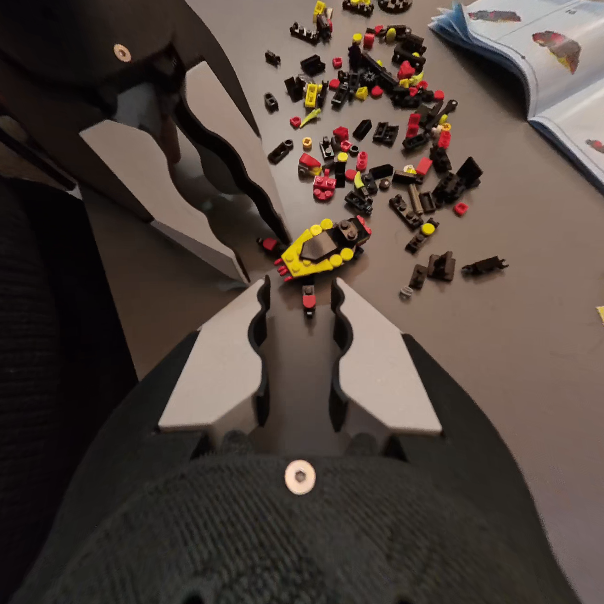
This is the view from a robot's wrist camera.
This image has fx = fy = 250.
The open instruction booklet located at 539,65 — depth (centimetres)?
Its depth is about 19 cm.
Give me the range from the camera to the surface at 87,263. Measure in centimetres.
I'd estimate 18 cm.
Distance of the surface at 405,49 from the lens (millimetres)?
The depth is 223 mm.
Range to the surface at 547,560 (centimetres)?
4 cm.
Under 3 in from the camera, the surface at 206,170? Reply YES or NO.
NO
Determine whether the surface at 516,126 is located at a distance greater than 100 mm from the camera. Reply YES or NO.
YES
